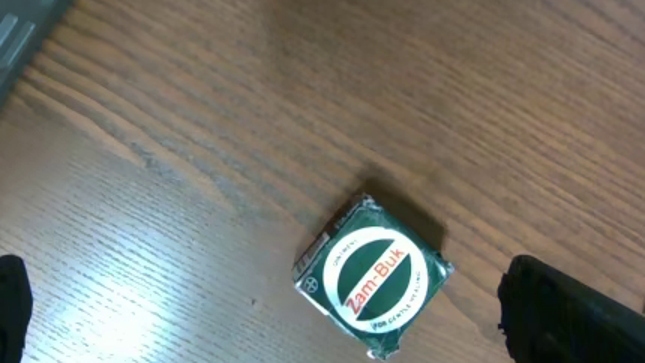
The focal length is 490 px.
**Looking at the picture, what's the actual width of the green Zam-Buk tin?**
To fit around the green Zam-Buk tin, the fingers should spread 6.6 centimeters.

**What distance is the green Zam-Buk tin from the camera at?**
The scene depth at the green Zam-Buk tin is 26.1 centimeters.

